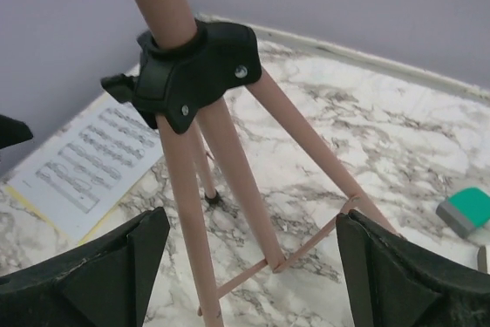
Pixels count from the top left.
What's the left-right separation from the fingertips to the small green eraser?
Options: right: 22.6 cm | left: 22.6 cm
right: 22.6 cm
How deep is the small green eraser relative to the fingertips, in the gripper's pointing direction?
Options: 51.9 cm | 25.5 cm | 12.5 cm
12.5 cm
